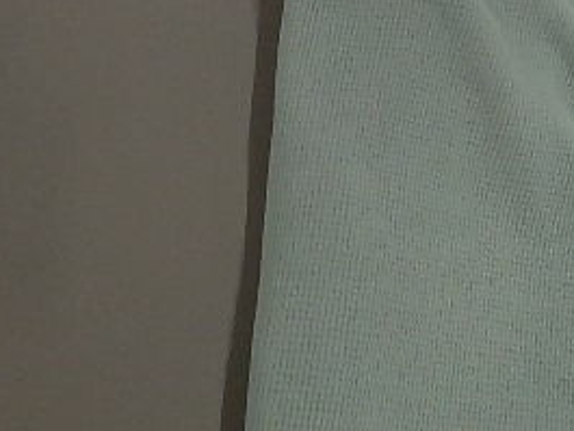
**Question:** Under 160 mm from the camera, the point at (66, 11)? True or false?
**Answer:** False.

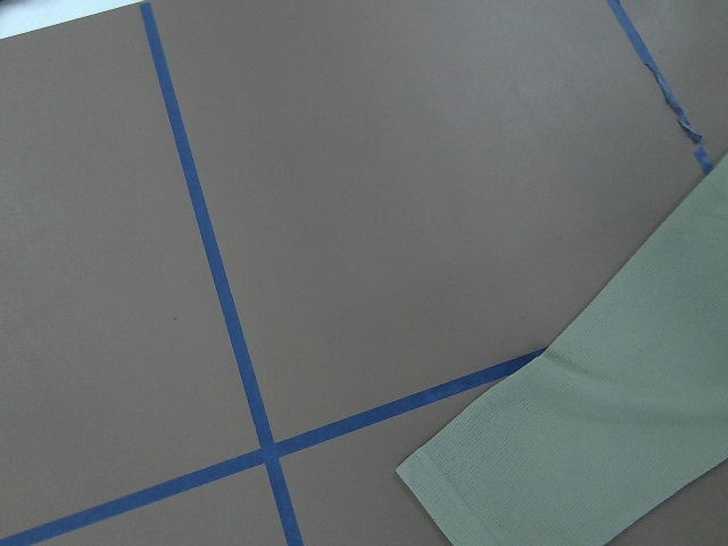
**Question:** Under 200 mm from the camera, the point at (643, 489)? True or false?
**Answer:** False.

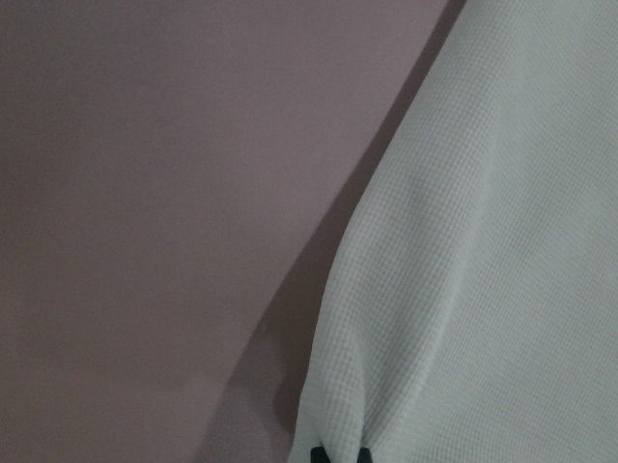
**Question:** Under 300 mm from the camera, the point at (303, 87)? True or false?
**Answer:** True.

